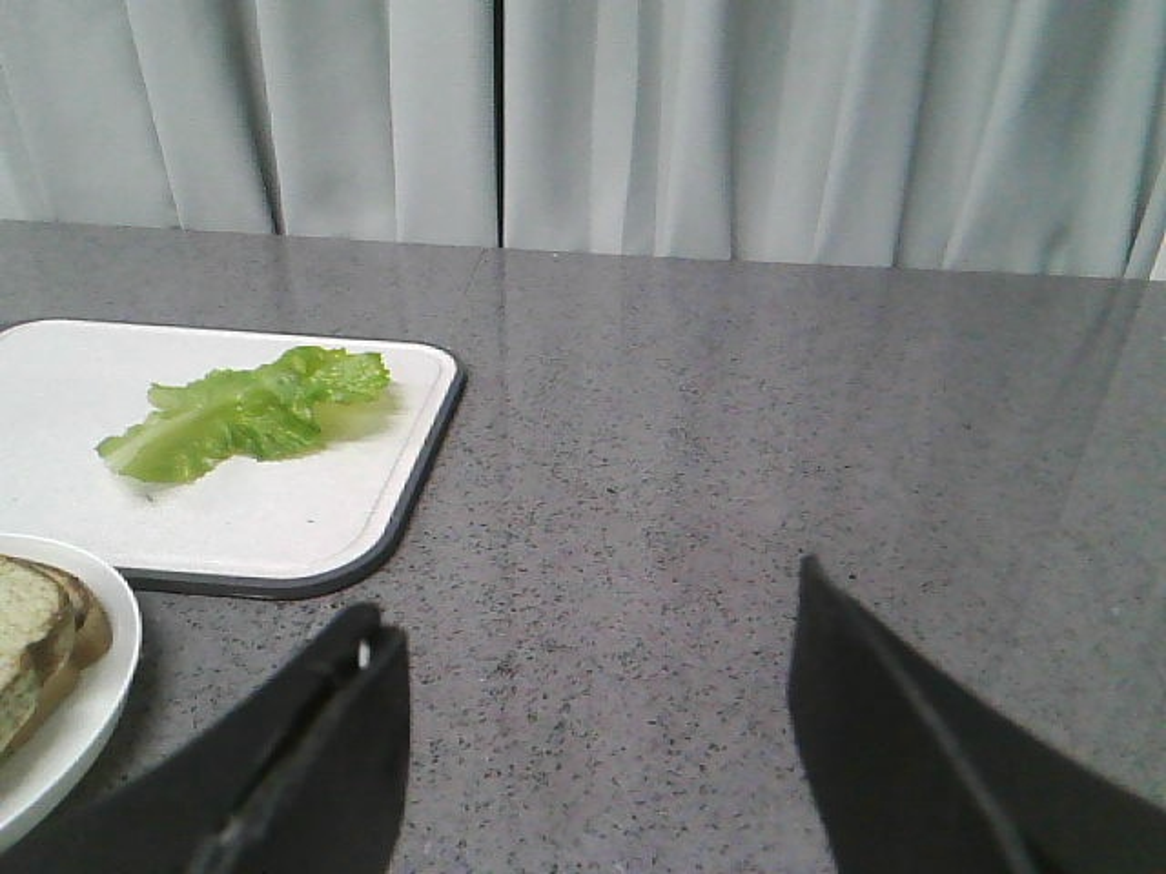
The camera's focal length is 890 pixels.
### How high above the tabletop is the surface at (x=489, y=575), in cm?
0.0 centimeters

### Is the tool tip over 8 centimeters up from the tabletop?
Yes

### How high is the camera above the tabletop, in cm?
27.1 centimeters

